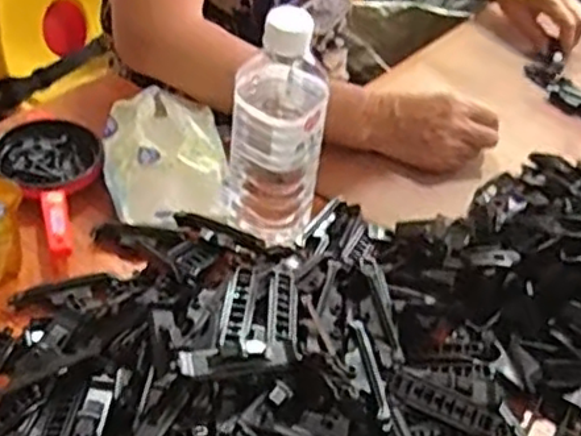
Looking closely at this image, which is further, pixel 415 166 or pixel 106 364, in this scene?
pixel 415 166

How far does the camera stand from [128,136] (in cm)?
67.5

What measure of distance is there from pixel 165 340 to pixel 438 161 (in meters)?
0.359

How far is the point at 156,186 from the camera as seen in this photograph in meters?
0.645

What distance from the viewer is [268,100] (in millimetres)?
604

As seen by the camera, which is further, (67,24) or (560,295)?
(67,24)

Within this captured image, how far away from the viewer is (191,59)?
2.360 feet

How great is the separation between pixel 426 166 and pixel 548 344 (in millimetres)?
235

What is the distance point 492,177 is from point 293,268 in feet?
0.911

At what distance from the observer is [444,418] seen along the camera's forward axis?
518mm

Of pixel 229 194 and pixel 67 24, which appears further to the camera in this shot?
pixel 67 24

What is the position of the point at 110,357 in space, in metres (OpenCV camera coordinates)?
(-0.122, 0.094, 0.526)

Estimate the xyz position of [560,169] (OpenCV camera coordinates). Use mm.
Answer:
(267, -48, 770)

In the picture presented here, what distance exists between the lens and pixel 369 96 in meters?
0.744

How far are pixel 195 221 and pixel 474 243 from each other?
0.231 m

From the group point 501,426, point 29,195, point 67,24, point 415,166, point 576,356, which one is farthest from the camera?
point 67,24

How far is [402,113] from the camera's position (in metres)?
0.753

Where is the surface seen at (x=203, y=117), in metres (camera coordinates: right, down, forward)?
(-0.081, -0.093, 0.720)

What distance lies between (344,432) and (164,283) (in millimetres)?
170

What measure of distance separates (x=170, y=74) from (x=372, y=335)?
32.4cm

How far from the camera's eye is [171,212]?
64.8 cm

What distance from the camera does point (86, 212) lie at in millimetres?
663

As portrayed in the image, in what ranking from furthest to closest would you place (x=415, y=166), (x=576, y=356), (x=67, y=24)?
(x=67, y=24)
(x=415, y=166)
(x=576, y=356)
